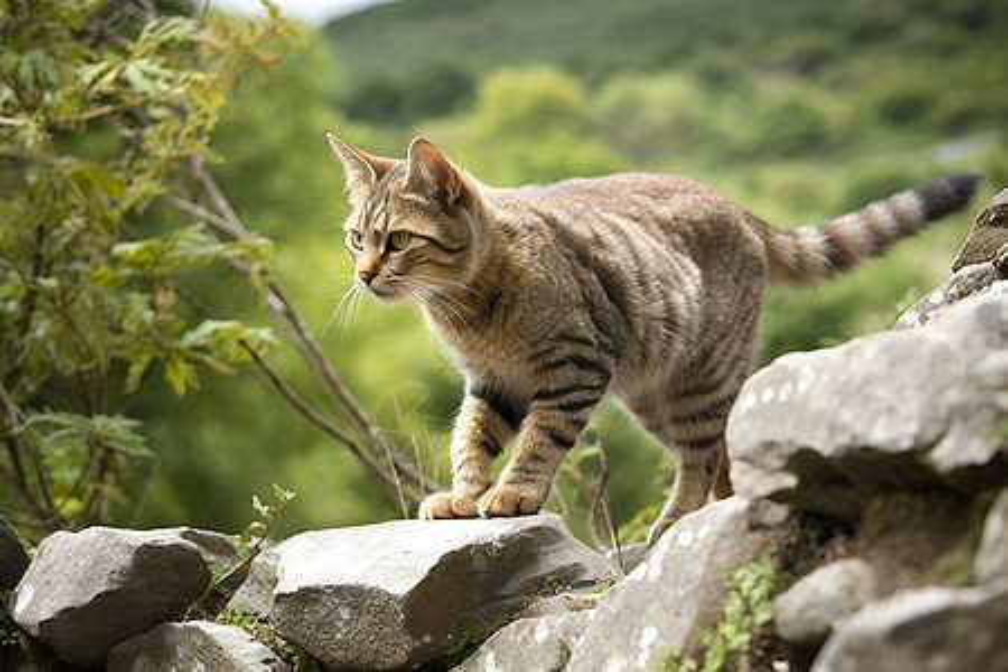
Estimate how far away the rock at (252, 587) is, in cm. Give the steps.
Endpoints: (272, 546), (250, 615)
Real size ≈ 17.8 cm
Apparent size = √((272 − 250)² + (615 − 546)²) = 72 px
Focal length ≈ 1060 px
Distance from the camera = focal length × real size ÷ apparent size = 1060 × 17.8 ÷ 72 = 262.1 cm
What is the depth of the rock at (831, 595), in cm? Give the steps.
Endpoints: (779, 636), (870, 564)
Real size ≈ 16.2 cm
Apparent size = √((870 − 779)² + (636 − 564)²) = 116 px
Distance from the camera = focal length × real size ÷ apparent size = 1060 × 16.2 ÷ 116 = 148.0 cm
